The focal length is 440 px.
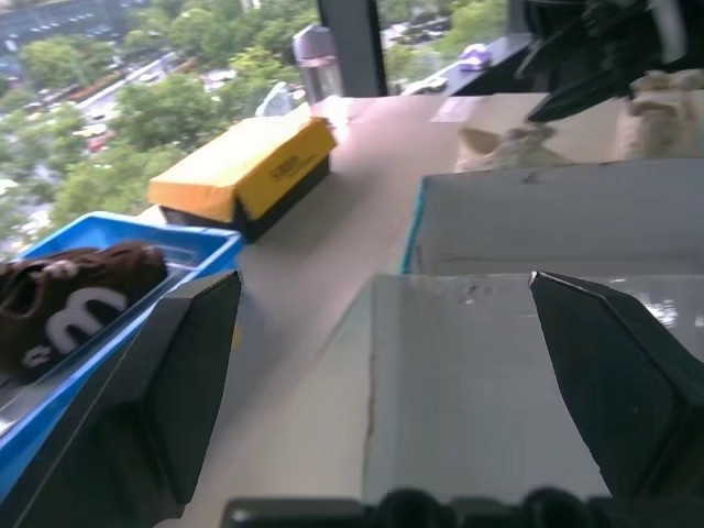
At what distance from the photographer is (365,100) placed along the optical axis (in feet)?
2.697

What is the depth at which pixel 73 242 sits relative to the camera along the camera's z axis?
0.459 meters

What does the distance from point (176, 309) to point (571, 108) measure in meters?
0.384

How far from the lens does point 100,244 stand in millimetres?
473

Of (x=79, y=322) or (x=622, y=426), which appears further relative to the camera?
(x=79, y=322)

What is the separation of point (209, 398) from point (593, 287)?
7.5 centimetres

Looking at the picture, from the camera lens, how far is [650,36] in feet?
1.003

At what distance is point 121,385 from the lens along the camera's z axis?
6.1 centimetres

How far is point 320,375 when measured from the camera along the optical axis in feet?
1.068

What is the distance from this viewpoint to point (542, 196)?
33.7cm

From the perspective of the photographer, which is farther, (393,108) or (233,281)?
(393,108)

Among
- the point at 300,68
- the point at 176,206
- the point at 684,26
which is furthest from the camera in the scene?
the point at 300,68

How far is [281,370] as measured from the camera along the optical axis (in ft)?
1.107

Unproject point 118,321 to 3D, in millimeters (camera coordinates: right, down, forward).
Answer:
(-187, 47, 348)

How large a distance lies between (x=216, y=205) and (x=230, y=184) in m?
0.029

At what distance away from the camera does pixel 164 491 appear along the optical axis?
0.069 meters

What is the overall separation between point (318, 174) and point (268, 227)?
0.370 ft

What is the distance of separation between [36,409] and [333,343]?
0.201 m

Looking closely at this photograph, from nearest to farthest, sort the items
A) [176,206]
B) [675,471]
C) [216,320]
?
1. [675,471]
2. [216,320]
3. [176,206]

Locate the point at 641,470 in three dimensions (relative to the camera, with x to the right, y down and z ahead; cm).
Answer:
(4.5, 3.2, 6.6)

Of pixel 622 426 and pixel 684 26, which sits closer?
pixel 622 426

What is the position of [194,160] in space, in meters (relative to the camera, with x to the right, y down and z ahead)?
(-0.186, -0.124, 0.516)

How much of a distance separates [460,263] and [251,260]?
0.221 metres
